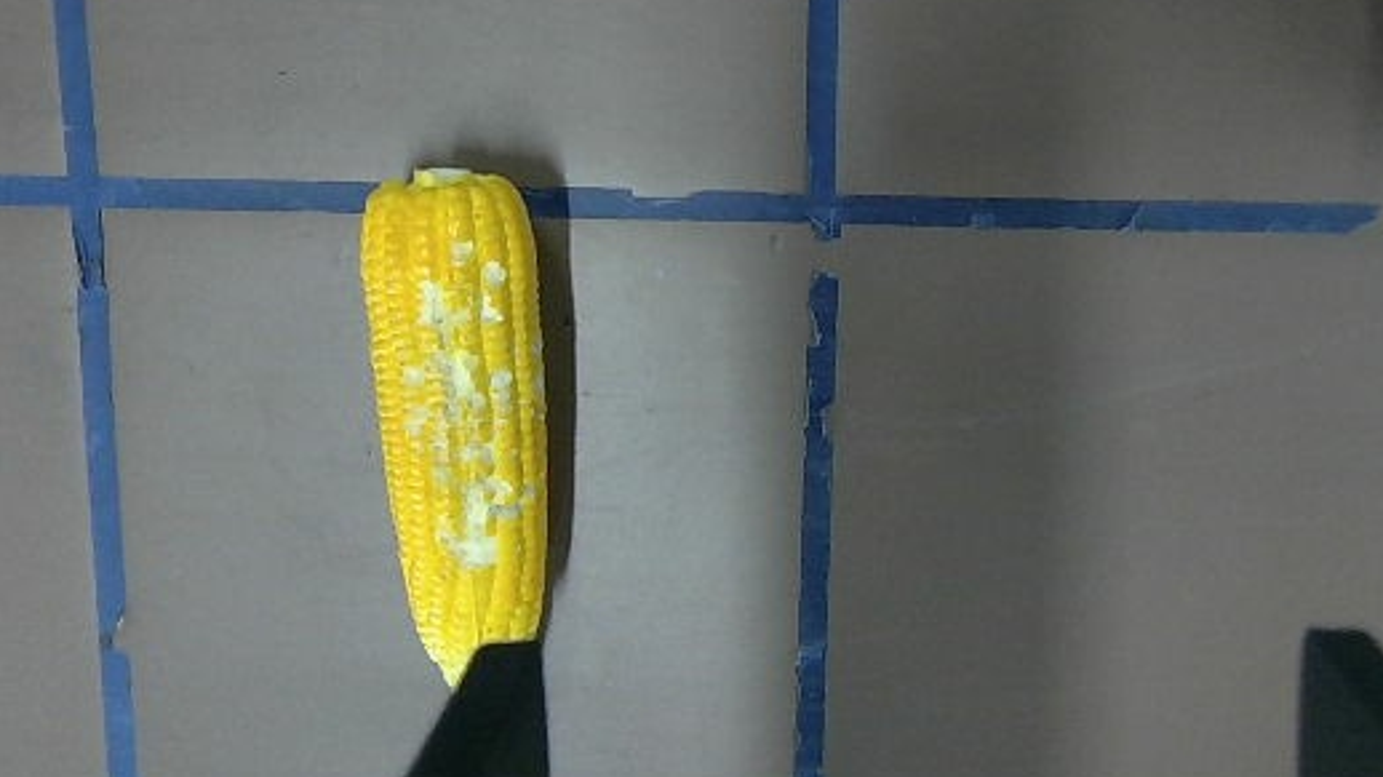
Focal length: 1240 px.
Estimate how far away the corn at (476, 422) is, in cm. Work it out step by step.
Real size ≈ 4.9 cm
Edges: (380, 434), (544, 414)
Size in pixels = √((544 - 380)² + (434 - 414)²) = 165 px
Depth = focal length · real size / size in pixels = 1240 · 4.9 / 165 = 36.8 cm
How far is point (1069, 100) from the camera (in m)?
0.40
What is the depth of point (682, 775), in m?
0.44
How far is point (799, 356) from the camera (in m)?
0.41
